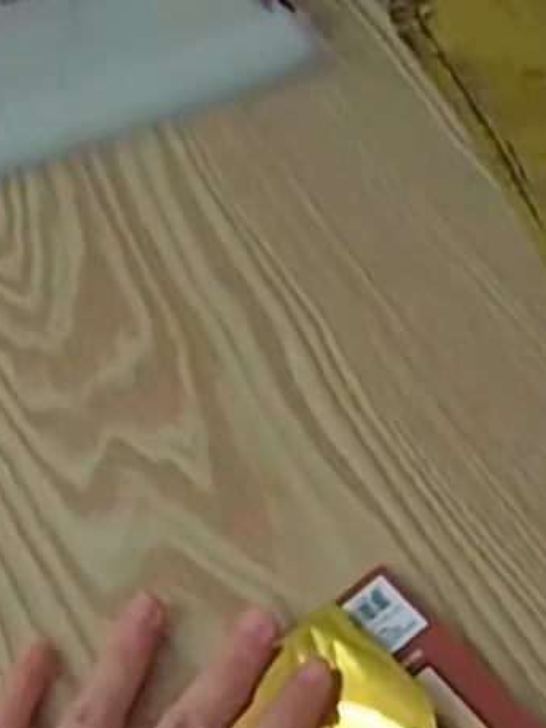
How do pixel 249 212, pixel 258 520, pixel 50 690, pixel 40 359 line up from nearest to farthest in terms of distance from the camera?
pixel 50 690 < pixel 258 520 < pixel 40 359 < pixel 249 212

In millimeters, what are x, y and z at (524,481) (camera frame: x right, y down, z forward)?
(88, 41, 399)

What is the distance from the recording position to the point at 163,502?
392mm

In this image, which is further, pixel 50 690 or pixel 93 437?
pixel 93 437

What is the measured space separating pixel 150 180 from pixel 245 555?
182mm

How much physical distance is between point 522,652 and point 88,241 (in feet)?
0.77

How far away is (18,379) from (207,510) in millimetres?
91

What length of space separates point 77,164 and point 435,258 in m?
0.16

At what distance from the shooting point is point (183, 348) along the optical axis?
43.4cm

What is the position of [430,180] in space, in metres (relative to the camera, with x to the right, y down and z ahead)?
(0.068, -0.079, 0.488)

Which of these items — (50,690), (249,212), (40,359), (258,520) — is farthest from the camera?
(249,212)

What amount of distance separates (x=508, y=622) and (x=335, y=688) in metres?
0.06

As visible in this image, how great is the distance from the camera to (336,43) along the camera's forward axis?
0.55 metres

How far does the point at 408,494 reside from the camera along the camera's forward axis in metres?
0.40

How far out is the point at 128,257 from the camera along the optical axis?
18.14 inches

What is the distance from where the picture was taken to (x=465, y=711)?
346 millimetres

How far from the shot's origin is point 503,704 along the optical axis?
1.145ft

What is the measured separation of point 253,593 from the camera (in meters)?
0.37

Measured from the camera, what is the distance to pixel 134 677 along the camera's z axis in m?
0.35

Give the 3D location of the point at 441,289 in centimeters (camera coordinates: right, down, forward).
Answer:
(6.7, -3.0, 45.3)

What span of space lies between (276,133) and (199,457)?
0.565ft

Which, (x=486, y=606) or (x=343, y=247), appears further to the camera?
(x=343, y=247)

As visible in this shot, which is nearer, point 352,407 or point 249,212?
point 352,407
